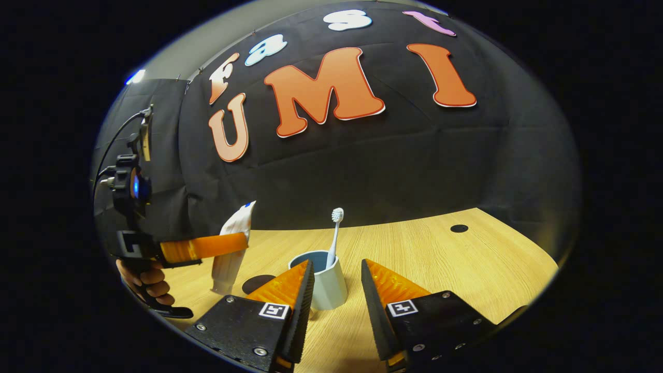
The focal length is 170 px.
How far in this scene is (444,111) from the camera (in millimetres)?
350

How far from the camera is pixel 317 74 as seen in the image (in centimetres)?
41.2

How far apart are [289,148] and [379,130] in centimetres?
30.1

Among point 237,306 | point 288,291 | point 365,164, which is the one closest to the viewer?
point 237,306

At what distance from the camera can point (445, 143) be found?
39.2 cm

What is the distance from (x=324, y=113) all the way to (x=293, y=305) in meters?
0.54

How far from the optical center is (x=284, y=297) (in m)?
0.09

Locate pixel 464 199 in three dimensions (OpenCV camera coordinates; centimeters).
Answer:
(44.3, -1.1, 42.9)

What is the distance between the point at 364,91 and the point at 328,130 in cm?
18.4

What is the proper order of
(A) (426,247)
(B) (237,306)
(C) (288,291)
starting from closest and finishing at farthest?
1. (B) (237,306)
2. (C) (288,291)
3. (A) (426,247)

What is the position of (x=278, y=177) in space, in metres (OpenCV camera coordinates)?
(-0.183, -0.104, 0.605)

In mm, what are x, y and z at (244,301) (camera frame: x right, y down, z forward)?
(-46, 61, 70)

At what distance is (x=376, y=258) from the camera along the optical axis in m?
0.34

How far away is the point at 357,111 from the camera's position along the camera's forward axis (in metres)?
0.43

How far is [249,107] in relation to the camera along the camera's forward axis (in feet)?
1.76

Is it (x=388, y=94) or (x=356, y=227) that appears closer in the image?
(x=388, y=94)

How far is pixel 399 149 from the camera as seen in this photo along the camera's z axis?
1.462 feet

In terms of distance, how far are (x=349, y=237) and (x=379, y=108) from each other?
44.5 cm

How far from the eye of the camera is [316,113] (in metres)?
0.47

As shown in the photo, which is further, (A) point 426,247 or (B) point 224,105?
(B) point 224,105

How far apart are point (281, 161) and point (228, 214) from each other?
0.41m

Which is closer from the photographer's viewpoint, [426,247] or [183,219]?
[426,247]

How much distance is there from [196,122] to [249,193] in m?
0.57
